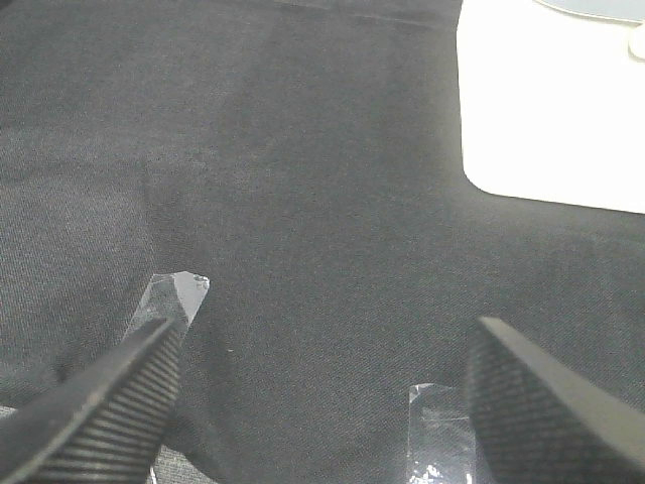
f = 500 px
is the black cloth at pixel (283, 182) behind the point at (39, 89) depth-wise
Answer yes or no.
No
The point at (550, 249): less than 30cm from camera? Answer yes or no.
No
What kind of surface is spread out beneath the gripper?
Dark, woven fabric
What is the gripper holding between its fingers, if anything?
Nothing
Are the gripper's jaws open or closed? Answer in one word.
Open
